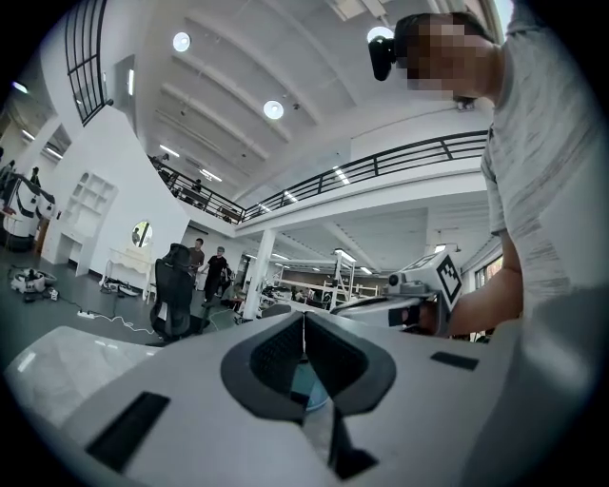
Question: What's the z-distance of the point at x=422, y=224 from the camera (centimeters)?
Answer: 239.5 cm

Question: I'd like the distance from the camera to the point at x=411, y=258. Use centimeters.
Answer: 402.2 cm

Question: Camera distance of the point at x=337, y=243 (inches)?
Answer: 172.4 in

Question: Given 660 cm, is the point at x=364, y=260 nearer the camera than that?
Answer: Yes

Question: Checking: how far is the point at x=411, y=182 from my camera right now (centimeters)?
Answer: 168.1 cm

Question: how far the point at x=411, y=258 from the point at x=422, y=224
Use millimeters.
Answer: 2158 mm

